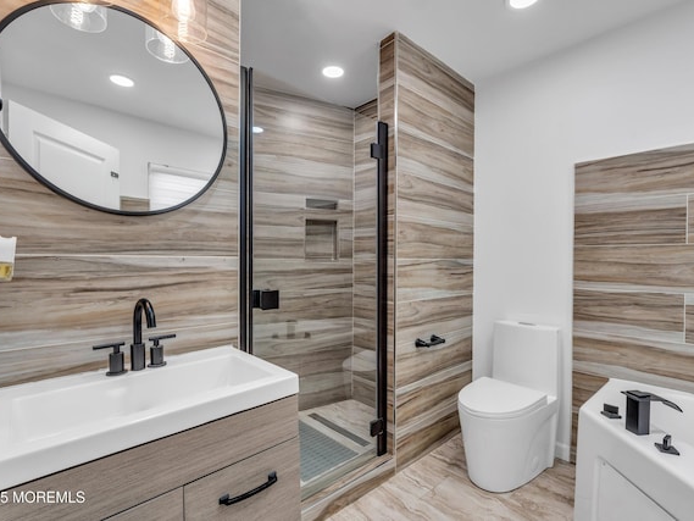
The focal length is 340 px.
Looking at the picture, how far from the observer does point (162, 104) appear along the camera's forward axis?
1.35 meters

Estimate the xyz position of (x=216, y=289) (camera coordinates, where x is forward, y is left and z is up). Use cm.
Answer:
(145, 54, -12)

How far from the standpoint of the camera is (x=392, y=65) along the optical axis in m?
2.05

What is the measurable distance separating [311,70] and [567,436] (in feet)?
9.32

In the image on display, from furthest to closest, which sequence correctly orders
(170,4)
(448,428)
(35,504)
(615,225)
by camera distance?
(448,428) → (615,225) → (170,4) → (35,504)

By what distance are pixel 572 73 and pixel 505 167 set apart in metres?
0.67

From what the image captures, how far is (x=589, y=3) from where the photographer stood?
5.87 ft

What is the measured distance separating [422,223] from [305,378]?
1.20 meters

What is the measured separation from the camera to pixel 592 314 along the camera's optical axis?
6.76ft

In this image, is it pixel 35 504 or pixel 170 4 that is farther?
pixel 170 4

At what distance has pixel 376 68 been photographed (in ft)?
7.40

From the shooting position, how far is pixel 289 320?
6.30 feet

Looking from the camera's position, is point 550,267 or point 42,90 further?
point 550,267

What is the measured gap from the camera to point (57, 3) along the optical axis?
1.12 meters

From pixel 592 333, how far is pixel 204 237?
2236mm

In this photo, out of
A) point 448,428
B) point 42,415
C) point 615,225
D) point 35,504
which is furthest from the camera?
point 448,428

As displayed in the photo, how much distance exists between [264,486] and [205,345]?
0.61 metres

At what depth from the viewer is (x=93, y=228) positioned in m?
1.18

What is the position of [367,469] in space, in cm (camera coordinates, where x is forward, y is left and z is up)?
(191, -12, -116)

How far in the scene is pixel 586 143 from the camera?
6.90 feet

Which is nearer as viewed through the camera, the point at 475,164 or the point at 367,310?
the point at 367,310

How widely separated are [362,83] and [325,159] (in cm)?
64

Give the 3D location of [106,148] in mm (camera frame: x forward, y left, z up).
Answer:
(1219, 835, 391)
